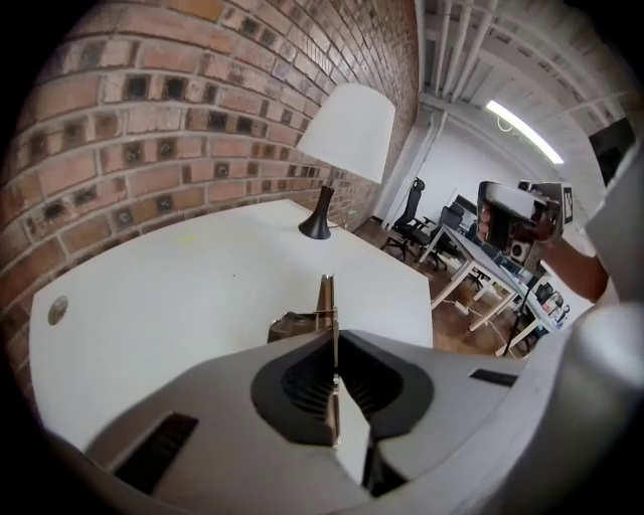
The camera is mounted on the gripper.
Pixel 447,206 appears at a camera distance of 2.40 metres.
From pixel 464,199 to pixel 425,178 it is 0.87 metres.
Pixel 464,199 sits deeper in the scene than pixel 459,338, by 1.00 metres.
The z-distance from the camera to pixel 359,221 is 2.32 metres.
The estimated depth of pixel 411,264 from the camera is 2.16 metres.
